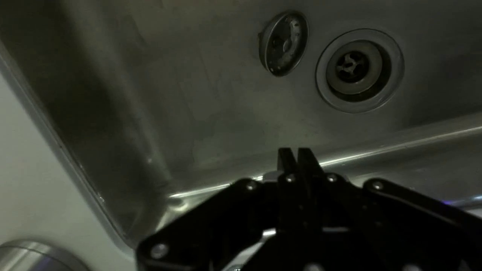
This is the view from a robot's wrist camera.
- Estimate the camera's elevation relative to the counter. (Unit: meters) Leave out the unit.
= 0.258
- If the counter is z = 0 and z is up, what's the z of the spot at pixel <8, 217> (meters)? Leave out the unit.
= 0.000
